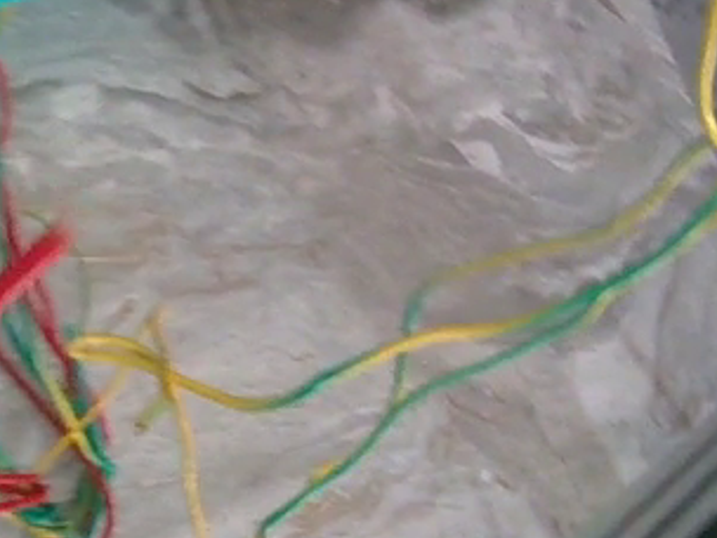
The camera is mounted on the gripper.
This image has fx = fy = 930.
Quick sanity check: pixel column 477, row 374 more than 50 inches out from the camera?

No

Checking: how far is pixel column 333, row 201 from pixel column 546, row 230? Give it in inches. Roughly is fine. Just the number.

6

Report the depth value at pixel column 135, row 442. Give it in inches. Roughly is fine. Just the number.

14

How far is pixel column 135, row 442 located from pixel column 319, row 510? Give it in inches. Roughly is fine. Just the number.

4

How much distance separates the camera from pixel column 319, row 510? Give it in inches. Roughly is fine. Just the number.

16

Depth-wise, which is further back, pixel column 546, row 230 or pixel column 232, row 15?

pixel column 546, row 230

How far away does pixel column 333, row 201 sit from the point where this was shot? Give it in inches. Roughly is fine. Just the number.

18

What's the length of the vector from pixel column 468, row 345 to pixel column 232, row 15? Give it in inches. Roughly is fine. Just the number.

8

